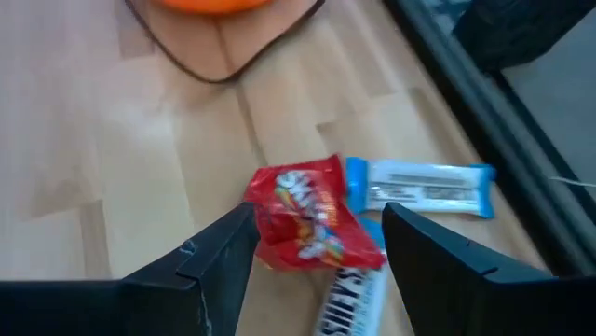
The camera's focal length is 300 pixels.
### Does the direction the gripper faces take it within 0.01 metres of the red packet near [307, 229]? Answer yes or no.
no

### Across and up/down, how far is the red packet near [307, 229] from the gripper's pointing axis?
left 0.005 metres, down 0.025 metres

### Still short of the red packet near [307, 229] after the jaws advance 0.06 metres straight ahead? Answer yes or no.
no

